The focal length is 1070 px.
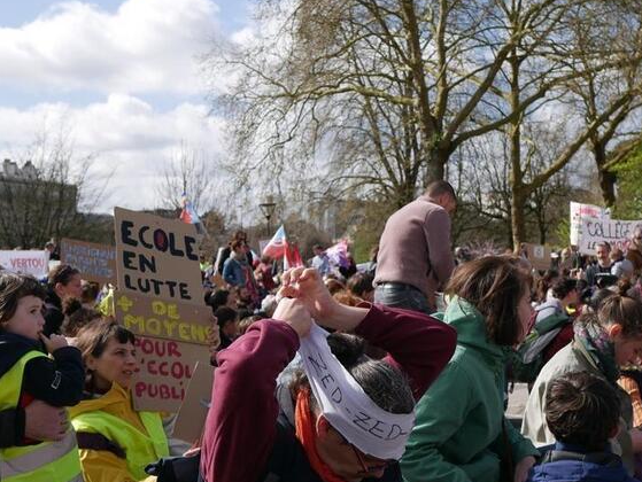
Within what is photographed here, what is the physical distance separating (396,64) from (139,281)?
21.6 m

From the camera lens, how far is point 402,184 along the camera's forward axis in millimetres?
29748

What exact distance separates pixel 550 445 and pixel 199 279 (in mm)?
2804

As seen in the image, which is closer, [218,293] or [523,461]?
[523,461]

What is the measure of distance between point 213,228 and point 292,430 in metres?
39.3

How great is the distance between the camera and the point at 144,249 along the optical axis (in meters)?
6.36

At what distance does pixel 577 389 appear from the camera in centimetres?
409

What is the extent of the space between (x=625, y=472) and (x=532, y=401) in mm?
848

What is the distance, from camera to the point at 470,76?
27.2 metres

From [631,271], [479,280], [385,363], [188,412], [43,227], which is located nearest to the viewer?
[385,363]

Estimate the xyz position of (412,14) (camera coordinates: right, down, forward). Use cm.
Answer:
(225, -554, 2629)

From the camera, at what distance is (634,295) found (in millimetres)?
5322

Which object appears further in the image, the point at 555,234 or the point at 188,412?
the point at 555,234

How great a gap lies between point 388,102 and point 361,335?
981 inches

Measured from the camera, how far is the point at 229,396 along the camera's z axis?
8.96 feet

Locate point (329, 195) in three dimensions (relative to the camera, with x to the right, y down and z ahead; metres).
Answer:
(0.22, -1.23, 29.20)

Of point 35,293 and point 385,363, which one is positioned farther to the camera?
point 35,293

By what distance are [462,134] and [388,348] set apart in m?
24.1

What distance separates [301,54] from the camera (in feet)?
83.7

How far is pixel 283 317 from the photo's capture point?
2.90 m

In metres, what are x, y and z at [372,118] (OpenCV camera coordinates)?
(1.36, -3.19, 28.11)

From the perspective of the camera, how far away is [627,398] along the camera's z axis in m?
4.78

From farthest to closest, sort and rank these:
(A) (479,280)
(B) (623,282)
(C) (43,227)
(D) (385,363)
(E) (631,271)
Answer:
(C) (43,227)
(E) (631,271)
(B) (623,282)
(A) (479,280)
(D) (385,363)
